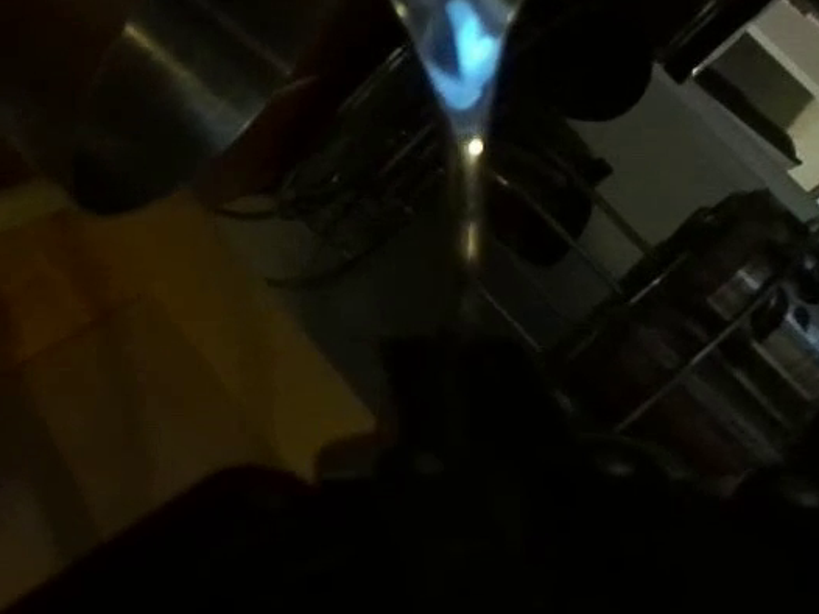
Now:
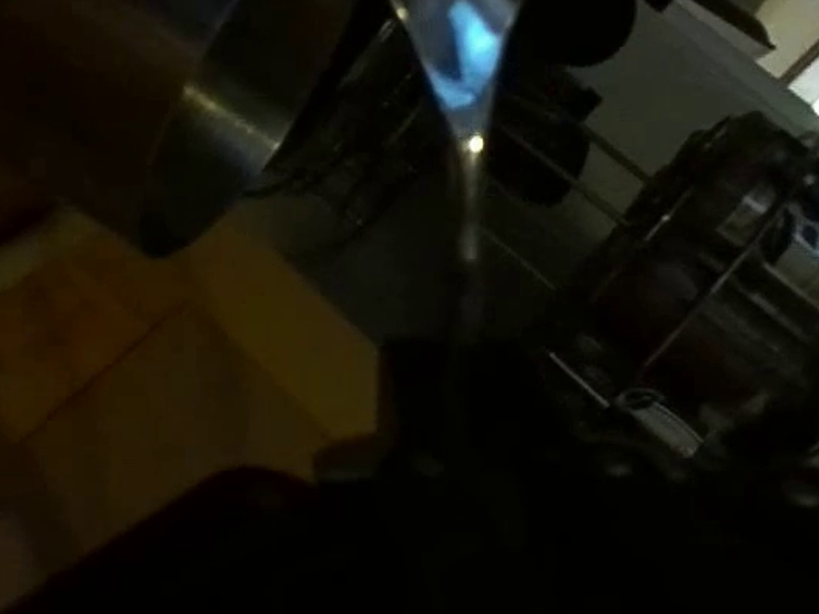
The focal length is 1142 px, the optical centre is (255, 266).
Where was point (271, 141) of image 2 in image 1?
[238, 115]
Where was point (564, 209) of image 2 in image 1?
[560, 272]
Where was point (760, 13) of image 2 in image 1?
[791, 129]
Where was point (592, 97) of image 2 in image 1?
[603, 167]
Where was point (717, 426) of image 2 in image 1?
hidden
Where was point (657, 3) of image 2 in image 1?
[676, 75]
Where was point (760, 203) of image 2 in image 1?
[754, 278]
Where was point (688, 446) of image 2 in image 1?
hidden
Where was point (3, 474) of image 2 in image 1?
out of view
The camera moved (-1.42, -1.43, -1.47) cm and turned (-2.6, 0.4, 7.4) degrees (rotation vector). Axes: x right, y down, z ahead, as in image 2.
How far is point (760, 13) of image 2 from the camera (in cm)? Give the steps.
Same point in image 1: (791, 129)
Lens distortion: small
Corrected for the turn = (791, 129) rotated by (2.6, -0.4, -7.4) degrees = (760, 9)
Parallax in y = 9 - 13 = -4 px, too small to triangulate
Depth by eye ≈ 231.5 cm
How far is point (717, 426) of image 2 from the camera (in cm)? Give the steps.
Same point in image 1: hidden, so can't triangulate
Depth by eye ≈ 45.1 cm
